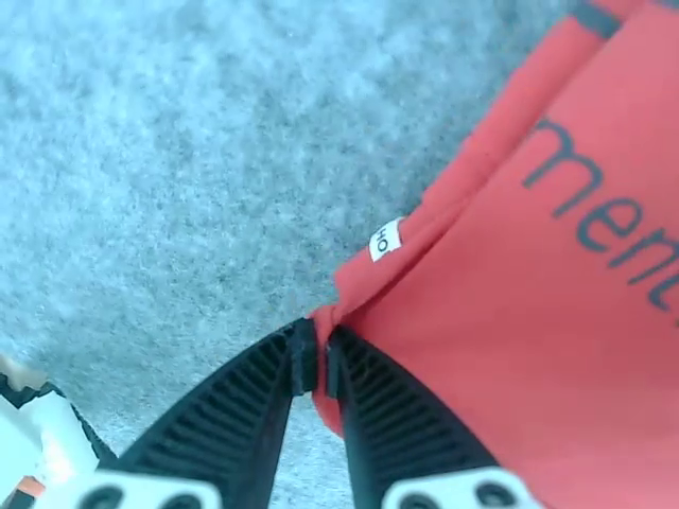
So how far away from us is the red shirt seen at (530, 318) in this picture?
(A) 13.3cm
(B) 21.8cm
A
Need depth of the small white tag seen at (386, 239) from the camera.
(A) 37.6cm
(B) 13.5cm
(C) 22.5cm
B
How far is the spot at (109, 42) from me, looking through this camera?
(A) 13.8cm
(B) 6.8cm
A
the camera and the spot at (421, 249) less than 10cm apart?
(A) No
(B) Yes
A
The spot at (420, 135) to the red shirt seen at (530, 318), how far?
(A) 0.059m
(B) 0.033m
A
